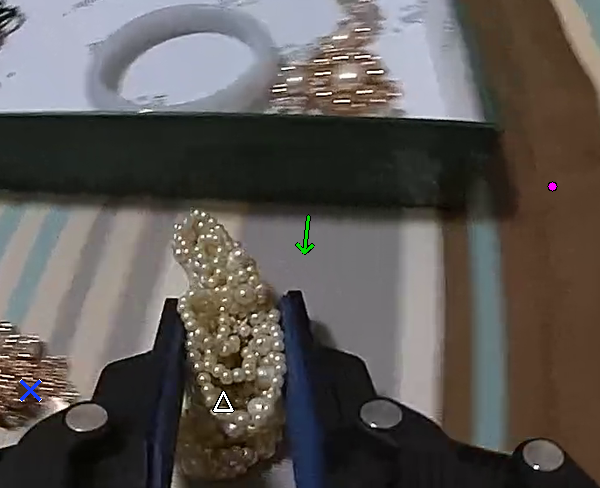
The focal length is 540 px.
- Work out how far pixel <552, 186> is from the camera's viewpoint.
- 16 cm
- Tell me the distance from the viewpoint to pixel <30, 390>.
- 12 cm
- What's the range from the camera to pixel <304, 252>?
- 15 cm
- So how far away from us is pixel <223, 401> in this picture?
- 11 cm
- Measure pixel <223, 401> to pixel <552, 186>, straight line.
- 12 cm
